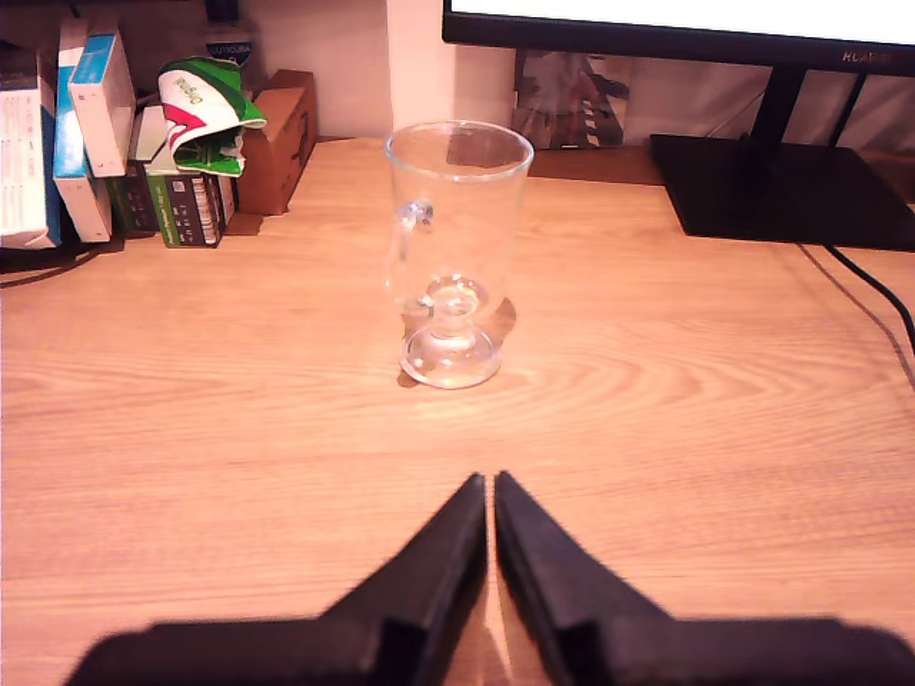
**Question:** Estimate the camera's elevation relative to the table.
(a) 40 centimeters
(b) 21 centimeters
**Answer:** b

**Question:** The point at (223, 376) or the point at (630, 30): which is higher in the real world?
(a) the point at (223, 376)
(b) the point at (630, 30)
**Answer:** b

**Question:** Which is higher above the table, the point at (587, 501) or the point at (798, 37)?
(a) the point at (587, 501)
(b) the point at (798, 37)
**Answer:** b

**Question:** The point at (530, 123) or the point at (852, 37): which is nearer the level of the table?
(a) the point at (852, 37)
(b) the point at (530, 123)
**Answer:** b

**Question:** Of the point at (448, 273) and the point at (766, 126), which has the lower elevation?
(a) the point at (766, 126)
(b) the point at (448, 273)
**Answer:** a

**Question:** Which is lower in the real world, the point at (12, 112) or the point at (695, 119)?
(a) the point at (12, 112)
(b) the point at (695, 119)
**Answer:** b

